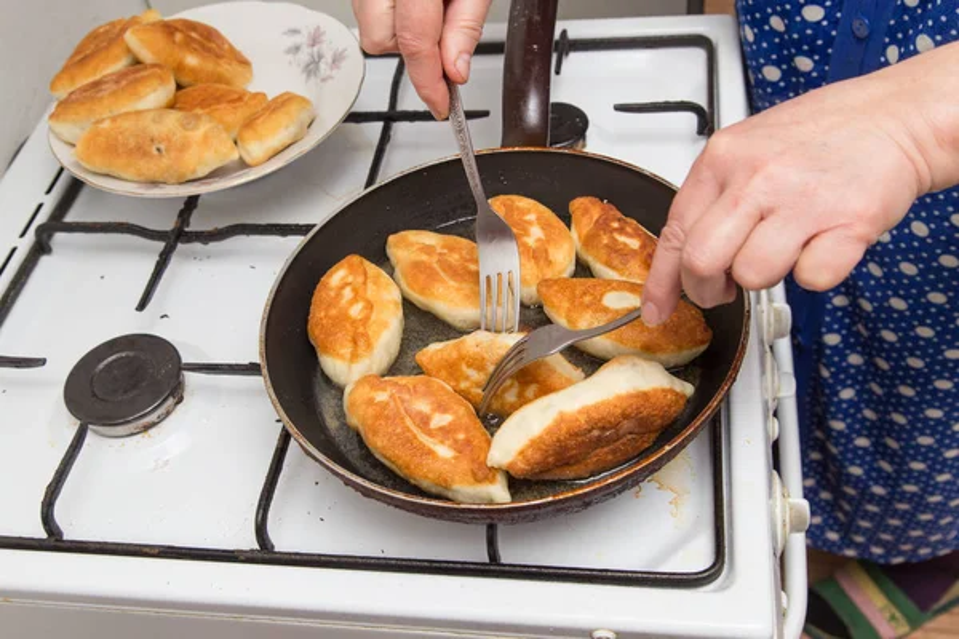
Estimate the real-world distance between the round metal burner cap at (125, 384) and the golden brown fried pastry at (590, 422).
27.1 centimeters

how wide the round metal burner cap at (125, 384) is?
6.8 centimeters

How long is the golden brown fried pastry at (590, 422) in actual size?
10.4 centimeters

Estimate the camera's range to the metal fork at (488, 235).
78.8 centimeters

